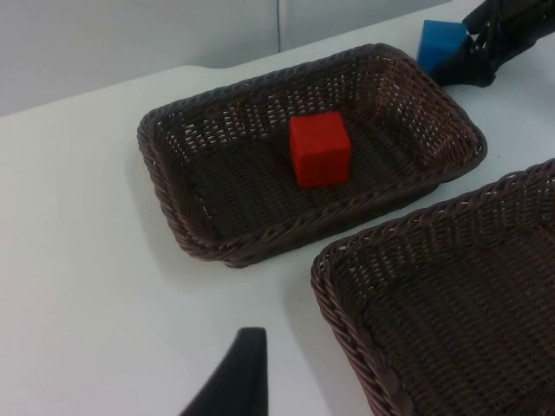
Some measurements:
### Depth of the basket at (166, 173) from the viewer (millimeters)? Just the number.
470

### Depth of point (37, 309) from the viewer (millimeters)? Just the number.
473

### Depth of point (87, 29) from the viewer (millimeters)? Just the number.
590

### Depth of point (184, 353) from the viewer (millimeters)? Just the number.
444

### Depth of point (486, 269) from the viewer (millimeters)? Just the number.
468

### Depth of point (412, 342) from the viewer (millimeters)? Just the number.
107

